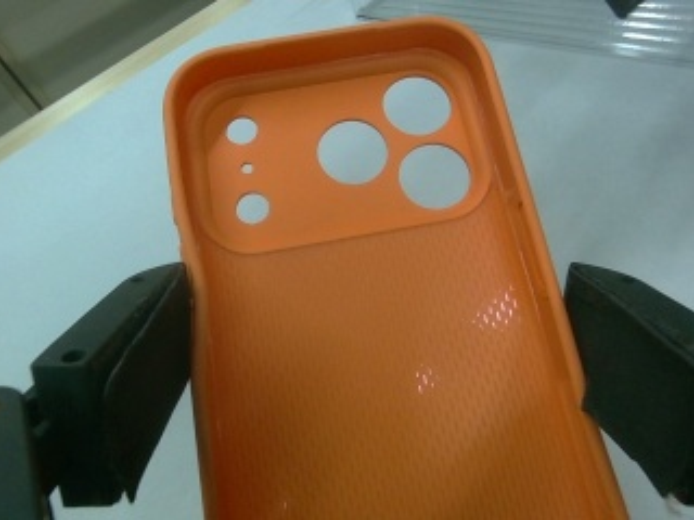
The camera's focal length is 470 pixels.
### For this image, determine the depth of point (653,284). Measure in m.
Around 0.162 m.

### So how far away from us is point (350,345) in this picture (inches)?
Around 3.6 in.

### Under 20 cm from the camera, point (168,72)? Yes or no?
No.

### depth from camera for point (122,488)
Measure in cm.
Around 6.3 cm.

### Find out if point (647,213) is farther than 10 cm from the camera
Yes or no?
Yes.

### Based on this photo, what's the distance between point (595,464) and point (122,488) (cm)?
Around 7.6 cm.

